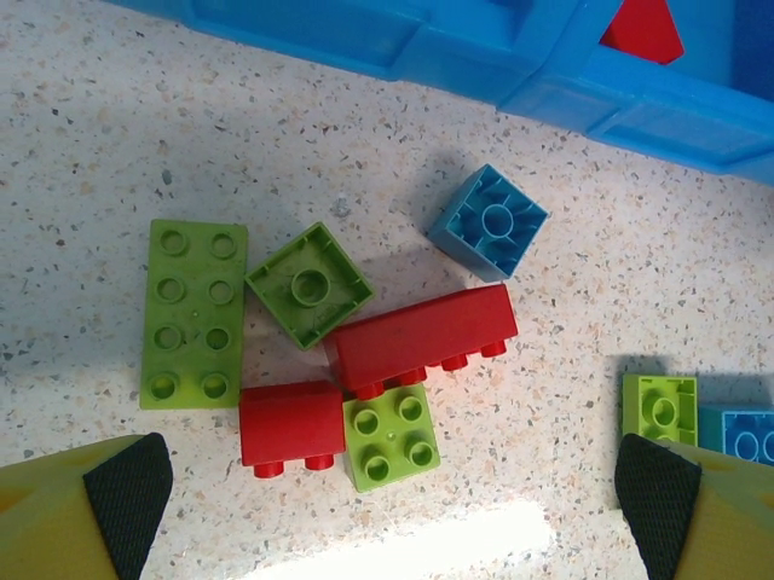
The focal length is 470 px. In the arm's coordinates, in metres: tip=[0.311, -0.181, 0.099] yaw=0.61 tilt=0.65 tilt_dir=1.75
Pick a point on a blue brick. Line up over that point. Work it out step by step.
Blue brick: at (490, 222)
Going straight down, the gripper lands at: (340, 417)
Gap right in the picture ≈ 0.061 m
Gap up in the picture ≈ 0.070 m
Picture right, in the arm's axes = (cos(yaw), sin(yaw)) = (cos(0.61), sin(0.61)) = (0.820, 0.573)
Picture up, in the arm's axes = (-sin(yaw), cos(yaw)) = (-0.573, 0.820)
Move = gap right * picture right + gap up * picture up = 0.061 * (0.820, 0.573) + 0.070 * (-0.573, 0.820) = (0.010, 0.092) m
Target = tip + move = (0.311, -0.181) + (0.010, 0.092) = (0.321, -0.089) m
Distance to move = sqrt(0.010^2 + 0.092^2) = 0.093 m
Lined up before the move (within 0.02 m)? 0.093 >= 0.02, so no
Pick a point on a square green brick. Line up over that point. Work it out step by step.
Square green brick: at (388, 428)
Going straight down, the gripper lands at: (340, 417)
Gap right in the picture ≈ 0.020 m
Gap up in the picture ≈ -0.007 m
Picture right, in the arm's axes = (cos(yaw), sin(yaw)) = (cos(0.61), sin(0.61)) = (0.820, 0.573)
Picture up, in the arm's axes = (-sin(yaw), cos(yaw)) = (-0.573, 0.820)
Move = gap right * picture right + gap up * picture up = 0.020 * (0.820, 0.573) + (-0.007) * (-0.573, 0.820) = (0.020, 0.006) m
Target = tip + move = (0.311, -0.181) + (0.020, 0.006) = (0.331, -0.175) m
Distance to move = sqrt(0.020^2 + 0.006^2) = 0.021 m
Lined up before the move (within 0.02 m)? 0.021 >= 0.02, so no
